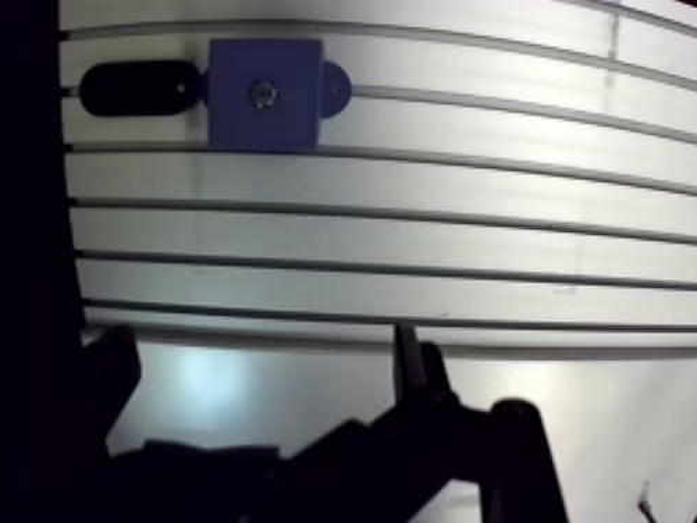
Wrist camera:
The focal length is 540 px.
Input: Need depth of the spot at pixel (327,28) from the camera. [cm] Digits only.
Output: 39.0
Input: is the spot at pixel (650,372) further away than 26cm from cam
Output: yes
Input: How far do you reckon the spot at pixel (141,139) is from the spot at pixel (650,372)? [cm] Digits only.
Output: 54.8
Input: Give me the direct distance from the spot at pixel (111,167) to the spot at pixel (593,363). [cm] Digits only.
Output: 49.0
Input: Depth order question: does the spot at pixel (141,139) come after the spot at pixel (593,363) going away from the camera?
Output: no
